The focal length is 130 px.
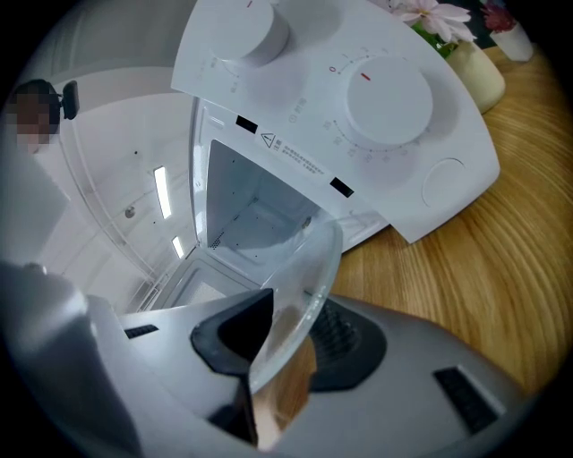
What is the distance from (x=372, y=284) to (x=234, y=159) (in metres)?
0.28

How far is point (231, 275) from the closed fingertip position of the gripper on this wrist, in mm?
255

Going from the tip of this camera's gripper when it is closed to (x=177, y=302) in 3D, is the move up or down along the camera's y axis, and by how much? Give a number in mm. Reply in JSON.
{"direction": "down", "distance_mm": 124}

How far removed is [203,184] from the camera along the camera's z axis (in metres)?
0.16

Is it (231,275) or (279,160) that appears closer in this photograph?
(279,160)

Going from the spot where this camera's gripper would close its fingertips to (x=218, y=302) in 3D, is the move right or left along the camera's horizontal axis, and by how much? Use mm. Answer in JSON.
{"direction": "left", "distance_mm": 34}

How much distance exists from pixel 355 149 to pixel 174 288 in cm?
39.6

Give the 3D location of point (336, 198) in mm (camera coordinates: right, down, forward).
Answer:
(42, -25, 121)

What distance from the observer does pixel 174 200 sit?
2350mm

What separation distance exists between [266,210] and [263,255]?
170 millimetres

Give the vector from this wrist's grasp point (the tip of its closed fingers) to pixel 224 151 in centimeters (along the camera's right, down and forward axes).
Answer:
(-7.7, -14.7, 4.2)

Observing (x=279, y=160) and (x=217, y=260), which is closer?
(x=279, y=160)

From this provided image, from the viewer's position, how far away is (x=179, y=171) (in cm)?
216.0

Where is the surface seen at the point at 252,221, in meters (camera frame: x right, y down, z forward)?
(-0.125, -0.013, 0.433)

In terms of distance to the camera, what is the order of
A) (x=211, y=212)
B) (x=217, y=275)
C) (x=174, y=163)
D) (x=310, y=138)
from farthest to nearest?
(x=174, y=163) → (x=217, y=275) → (x=211, y=212) → (x=310, y=138)

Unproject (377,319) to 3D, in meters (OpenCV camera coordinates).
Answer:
(0.041, 0.045, 0.050)

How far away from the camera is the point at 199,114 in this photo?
0.10 m

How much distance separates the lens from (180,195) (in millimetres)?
2438

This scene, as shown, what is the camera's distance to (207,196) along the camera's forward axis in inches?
7.02

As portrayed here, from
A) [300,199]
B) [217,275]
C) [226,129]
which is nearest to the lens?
[226,129]

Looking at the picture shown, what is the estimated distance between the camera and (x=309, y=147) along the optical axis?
0.07 m

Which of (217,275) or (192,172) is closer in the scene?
(192,172)

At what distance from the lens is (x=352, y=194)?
0.370 ft

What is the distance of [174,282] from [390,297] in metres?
0.39

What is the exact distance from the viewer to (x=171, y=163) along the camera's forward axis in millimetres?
1916

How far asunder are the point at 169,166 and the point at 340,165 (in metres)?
3.20
